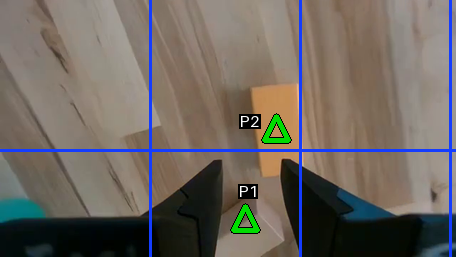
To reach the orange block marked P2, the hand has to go right.
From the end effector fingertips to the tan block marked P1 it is 6.6 cm.
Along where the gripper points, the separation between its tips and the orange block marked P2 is 4.7 cm.
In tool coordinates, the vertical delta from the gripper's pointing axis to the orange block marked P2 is 0.3 cm up.
